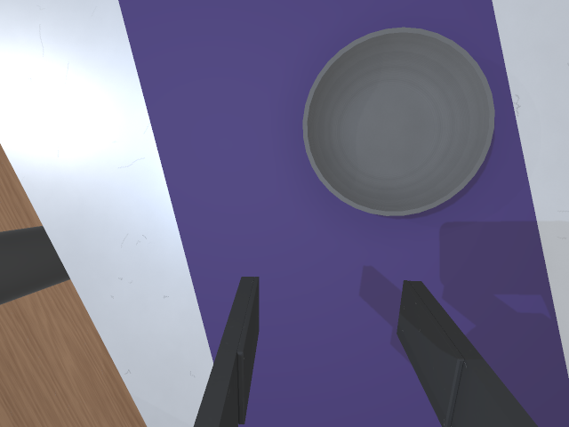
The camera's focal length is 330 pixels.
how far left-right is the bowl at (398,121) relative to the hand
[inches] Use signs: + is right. 2.5
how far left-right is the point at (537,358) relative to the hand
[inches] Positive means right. 6.5
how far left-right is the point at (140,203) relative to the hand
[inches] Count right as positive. -5.4
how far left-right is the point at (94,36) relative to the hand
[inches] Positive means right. -6.8
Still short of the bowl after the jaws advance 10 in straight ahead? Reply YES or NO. NO
